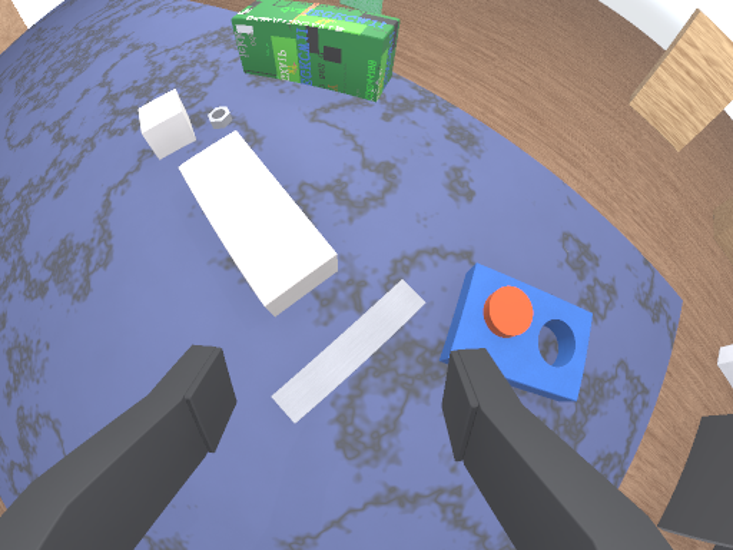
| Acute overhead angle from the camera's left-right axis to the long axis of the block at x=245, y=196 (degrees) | 51° |
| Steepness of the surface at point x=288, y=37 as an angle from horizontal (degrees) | 90° |
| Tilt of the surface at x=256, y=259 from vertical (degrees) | 90° |
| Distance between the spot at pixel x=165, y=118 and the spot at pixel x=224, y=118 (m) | 0.045 m |
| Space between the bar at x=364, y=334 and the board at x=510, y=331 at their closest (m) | 0.018 m |
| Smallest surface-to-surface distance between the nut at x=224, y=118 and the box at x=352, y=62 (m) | 0.050 m |
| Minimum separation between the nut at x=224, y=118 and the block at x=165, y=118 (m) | 0.015 m |
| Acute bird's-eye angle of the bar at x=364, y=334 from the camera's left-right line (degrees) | 43° |
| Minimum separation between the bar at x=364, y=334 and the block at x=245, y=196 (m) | 0.028 m |
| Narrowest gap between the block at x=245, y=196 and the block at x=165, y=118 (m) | 0.040 m |
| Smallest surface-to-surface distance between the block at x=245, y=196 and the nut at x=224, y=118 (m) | 0.035 m |
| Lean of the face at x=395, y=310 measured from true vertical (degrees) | 90° |
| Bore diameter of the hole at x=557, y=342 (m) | 0.027 m |
